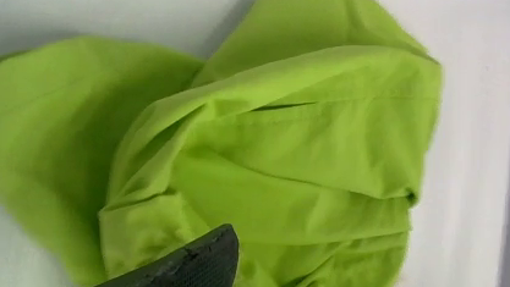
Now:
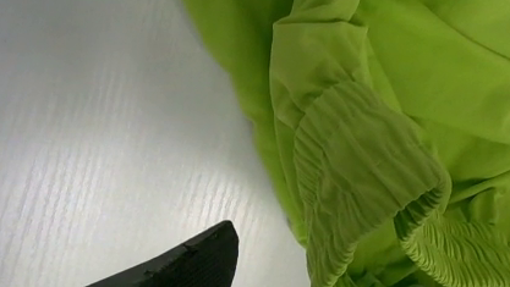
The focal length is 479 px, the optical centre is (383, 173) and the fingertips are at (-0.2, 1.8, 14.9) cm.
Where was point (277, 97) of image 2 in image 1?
[113, 269]
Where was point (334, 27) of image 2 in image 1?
[153, 203]
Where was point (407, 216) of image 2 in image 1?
out of view
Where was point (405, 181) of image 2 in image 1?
out of view
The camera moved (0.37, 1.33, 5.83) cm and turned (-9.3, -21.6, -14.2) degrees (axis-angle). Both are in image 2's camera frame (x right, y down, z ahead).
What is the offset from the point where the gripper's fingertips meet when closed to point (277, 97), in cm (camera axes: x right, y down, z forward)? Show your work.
Match in image 1: (113, 269)
Lens distortion: small
Corrected for the turn = (113, 269) rotated by (9.3, 21.6, 14.2) degrees = (314, 144)
Shift in y = 144 - 97 = 47 px
Pixels from centre = 144 - 173 = -29 px
Depth = (focal length · move down - pixels from centre · move ahead) / shift = (479 · 1.33 - (-29) · 5.83) / 47 = (637.07 - (-169.07)) / 47 = 806.14 / 47 = 17.2 cm
Right of the camera = (x - centre x) · depth / focal length = (277 - 383) · 17.2 / 479 = -3.8 cm
Down from the camera = (y - centre y) · depth / focal length = (97 - 173) · 17.2 / 479 = -2.7 cm
From the fingertips = (right, down, depth) - fingertips = (-3.8, -2.7, 17.2) - (-0.2, 1.8, 14.9) = (-3.6, -4.5, 2.3) cm
Between the fingers? no
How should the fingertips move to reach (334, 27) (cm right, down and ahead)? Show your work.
Match in image 1: (153, 203)
Lens distortion: small
Corrected for the turn = (153, 203) rotated by (9.3, 21.6, 14.2) degrees = (356, 95)
Shift in y = 95 - 27 = 68 px
Pixels from centre = 95 - 173 = -78 px
Depth = (focal length · move down - pixels from centre · move ahead) / shift = (479 · 1.33 - (-78) · 5.83) / 68 = (637.07 - (-454.74)) / 68 = 1091.81 / 68 = 16.1 cm
Right of the camera = (x - centre x) · depth / focal length = (334 - 383) · 16.1 / 479 = -1.6 cm
Down from the camera = (y - centre y) · depth / focal length = (27 - 173) · 16.1 / 479 = -4.9 cm
From the fingertips = (right, down, depth) - fingertips = (-1.6, -4.9, 16.1) - (-0.2, 1.8, 14.9) = (-1.4, -6.7, 1.2) cm
Between the fingers? no
